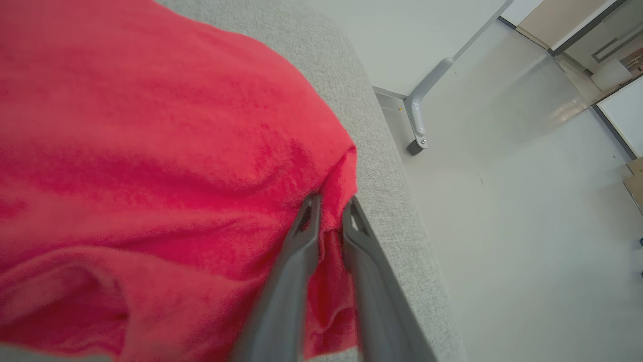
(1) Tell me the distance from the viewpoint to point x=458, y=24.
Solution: 64.9 cm
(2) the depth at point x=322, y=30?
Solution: 26.5 cm
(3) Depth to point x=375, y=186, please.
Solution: 17.5 cm
